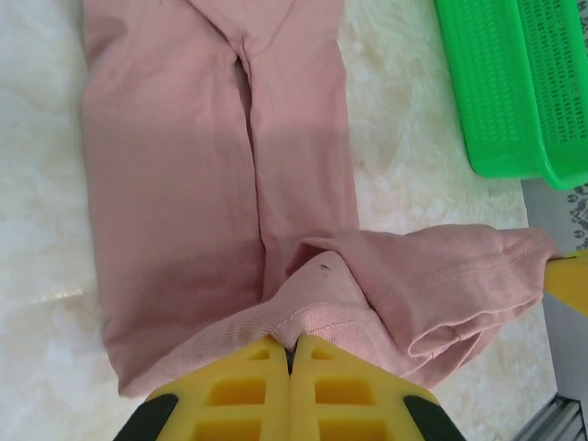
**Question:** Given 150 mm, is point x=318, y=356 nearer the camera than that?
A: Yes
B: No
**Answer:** A

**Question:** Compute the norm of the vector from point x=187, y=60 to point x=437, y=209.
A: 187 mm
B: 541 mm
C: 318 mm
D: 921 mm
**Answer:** C

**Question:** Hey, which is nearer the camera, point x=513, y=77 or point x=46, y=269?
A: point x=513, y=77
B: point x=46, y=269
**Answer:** B

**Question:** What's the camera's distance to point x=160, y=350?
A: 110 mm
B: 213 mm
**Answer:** B

